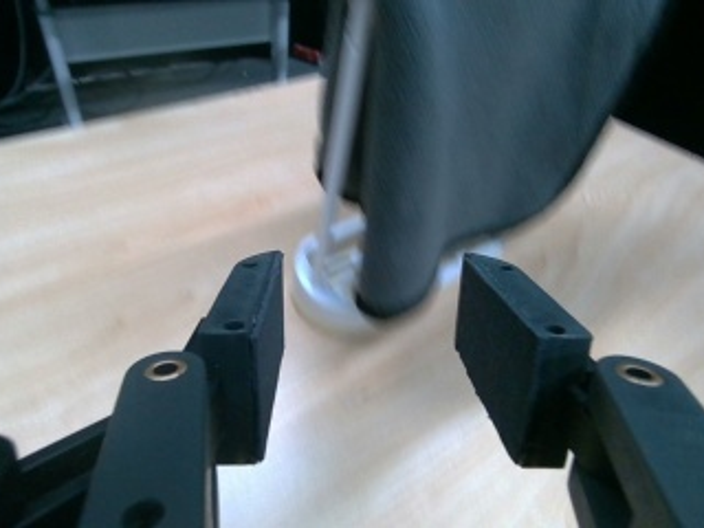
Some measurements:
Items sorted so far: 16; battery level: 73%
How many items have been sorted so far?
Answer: 16 items
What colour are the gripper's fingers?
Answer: The gripper's fingers are black.
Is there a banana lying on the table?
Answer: No, there isn't.
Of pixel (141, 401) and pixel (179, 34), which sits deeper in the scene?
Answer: Between pixel (141, 401) and pixel (179, 34), the object deeper in the scene is pixel (179, 34).
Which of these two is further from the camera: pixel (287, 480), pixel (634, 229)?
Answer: Between pixel (287, 480) and pixel (634, 229), the greater distance from the camera belongs to pixel (634, 229).
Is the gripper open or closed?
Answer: The gripper is open.
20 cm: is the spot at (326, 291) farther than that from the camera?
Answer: yep
